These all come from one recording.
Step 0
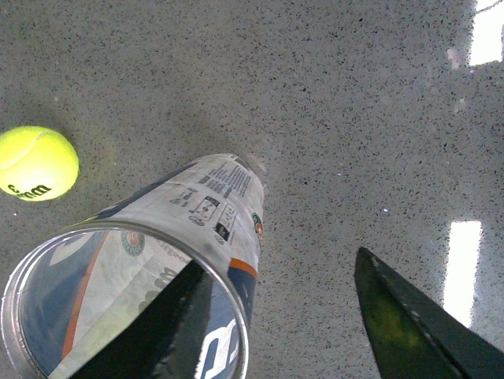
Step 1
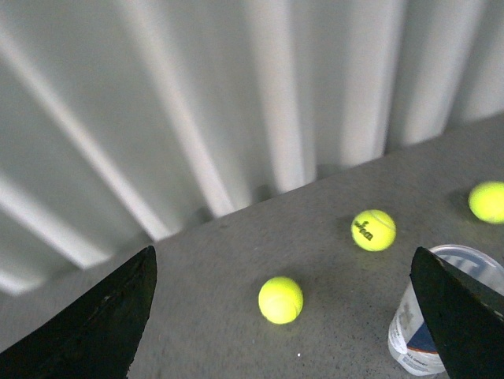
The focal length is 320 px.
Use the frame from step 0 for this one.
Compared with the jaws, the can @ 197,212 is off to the left.
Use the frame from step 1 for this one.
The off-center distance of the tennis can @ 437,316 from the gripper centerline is 4.4 cm to the right.
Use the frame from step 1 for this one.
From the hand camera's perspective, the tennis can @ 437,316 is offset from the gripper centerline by 0.5 cm down.
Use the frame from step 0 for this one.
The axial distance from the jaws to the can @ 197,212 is 1.3 cm.
